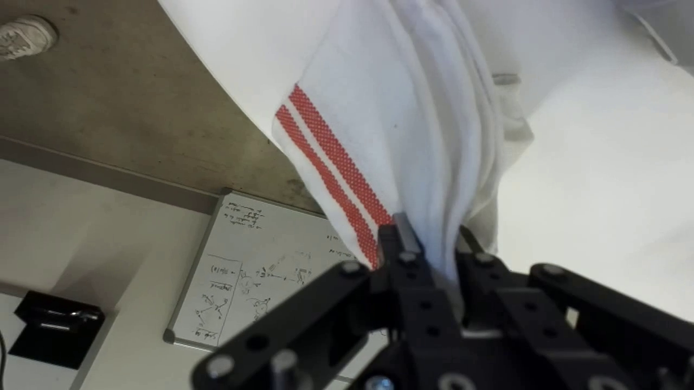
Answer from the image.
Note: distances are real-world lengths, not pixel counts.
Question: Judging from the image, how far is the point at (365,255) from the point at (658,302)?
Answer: 0.372 metres.

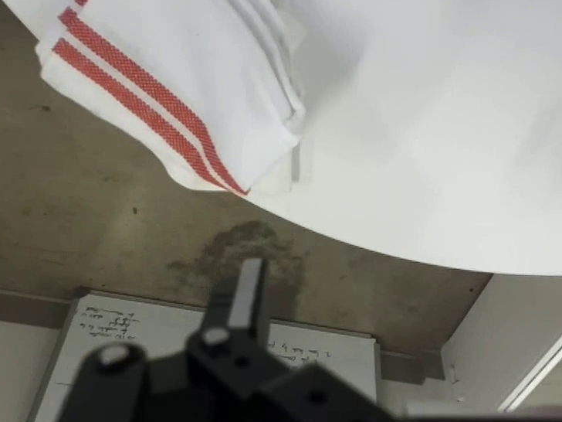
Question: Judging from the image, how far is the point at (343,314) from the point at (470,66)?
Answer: 1.478 metres.

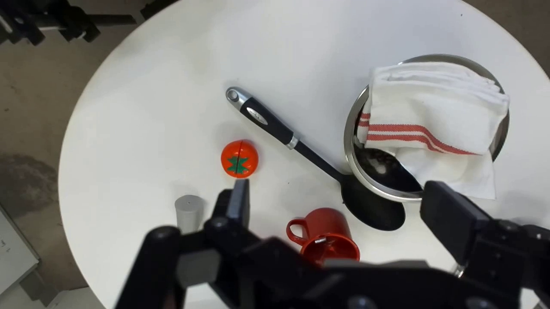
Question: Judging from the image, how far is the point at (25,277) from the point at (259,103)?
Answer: 1.902 metres.

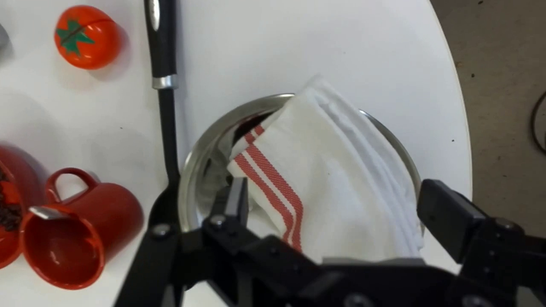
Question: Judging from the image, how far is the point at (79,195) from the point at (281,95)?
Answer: 0.252 metres.

